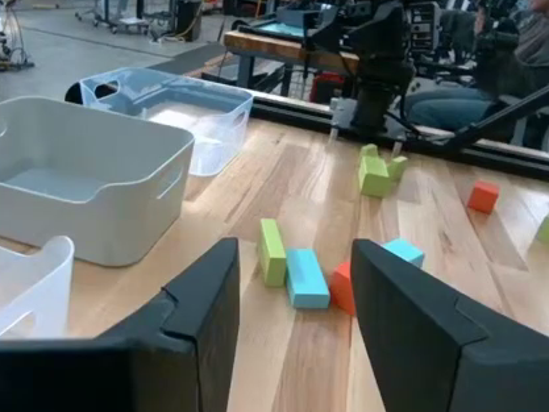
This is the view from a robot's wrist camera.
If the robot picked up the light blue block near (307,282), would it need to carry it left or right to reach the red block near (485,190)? right
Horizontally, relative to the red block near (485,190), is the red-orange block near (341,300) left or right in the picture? left
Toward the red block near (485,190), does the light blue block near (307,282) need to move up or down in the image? up
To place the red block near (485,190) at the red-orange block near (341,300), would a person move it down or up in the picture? down
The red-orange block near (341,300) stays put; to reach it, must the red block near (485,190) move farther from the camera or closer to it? closer
